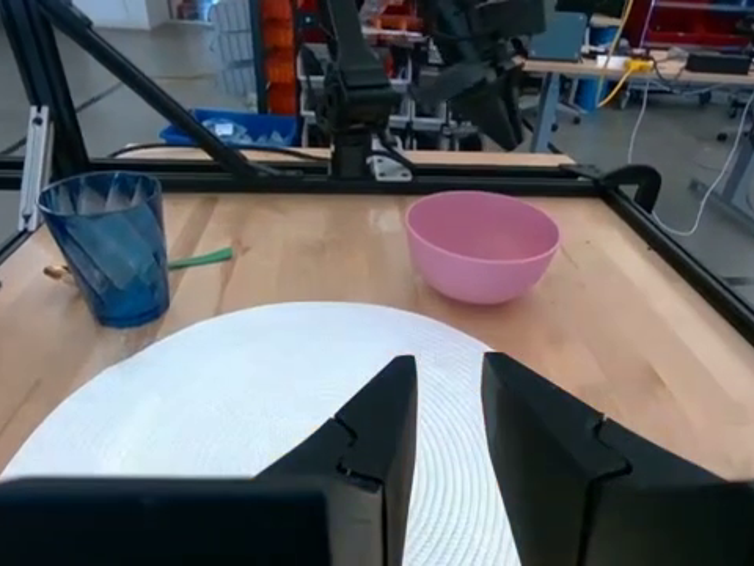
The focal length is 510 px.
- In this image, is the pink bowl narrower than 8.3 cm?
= No.
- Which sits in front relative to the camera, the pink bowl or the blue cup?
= blue cup
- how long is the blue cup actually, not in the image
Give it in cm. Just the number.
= 13.2
